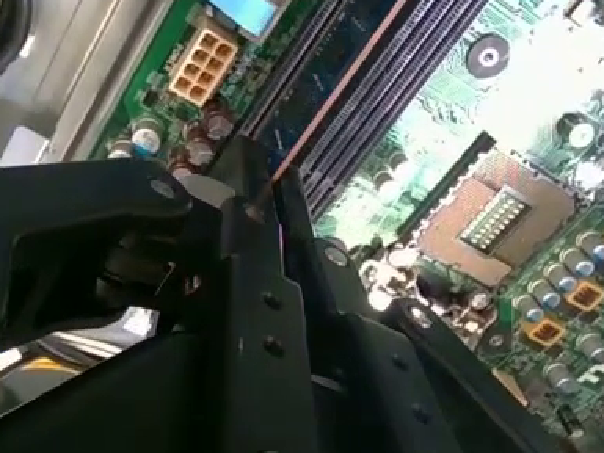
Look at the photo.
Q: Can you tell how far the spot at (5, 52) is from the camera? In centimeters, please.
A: 15.9 cm
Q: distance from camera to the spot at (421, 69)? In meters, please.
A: 0.166 m
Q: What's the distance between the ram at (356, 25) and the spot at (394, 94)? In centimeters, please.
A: 2.2 cm
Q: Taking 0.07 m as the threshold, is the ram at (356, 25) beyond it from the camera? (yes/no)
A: yes
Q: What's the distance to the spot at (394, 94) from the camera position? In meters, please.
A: 0.168 m
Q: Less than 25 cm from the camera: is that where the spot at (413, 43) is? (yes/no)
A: yes
